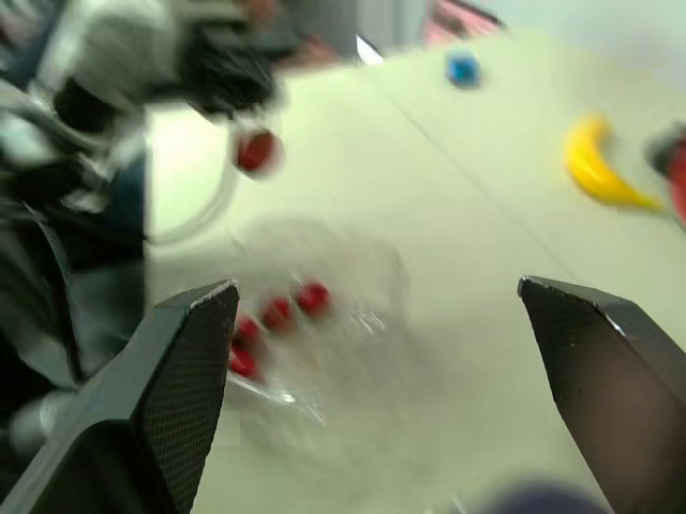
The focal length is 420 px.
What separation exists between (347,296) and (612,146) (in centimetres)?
40.8

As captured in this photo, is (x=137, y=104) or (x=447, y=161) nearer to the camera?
(x=137, y=104)

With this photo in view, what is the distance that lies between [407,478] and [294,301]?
0.589ft

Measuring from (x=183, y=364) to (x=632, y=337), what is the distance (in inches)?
2.82

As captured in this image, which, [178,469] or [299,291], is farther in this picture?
[299,291]

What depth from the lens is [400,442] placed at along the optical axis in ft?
0.957

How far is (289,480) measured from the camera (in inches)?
11.06

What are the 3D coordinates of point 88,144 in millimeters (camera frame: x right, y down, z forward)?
(-217, -95, 355)

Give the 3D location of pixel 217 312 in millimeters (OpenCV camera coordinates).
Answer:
(-26, 12, 87)

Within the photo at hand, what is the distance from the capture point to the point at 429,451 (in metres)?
0.286

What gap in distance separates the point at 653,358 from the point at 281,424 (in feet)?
0.943

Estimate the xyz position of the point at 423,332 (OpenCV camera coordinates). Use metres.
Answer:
(0.068, 0.065, 0.357)

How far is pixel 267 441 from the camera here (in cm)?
30.2

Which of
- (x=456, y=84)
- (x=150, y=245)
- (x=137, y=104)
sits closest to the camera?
(x=137, y=104)

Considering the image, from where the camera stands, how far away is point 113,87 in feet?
1.025

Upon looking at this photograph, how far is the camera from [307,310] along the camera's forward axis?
0.377 m

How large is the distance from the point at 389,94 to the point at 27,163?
1.763 ft

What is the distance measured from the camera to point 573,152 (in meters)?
0.493

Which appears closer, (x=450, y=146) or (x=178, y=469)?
(x=178, y=469)

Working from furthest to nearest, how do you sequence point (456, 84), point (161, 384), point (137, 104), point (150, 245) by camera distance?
point (456, 84) > point (150, 245) > point (137, 104) > point (161, 384)

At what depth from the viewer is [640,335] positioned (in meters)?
0.066

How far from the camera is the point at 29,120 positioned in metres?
0.342

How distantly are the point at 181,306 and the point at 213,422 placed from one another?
25 mm
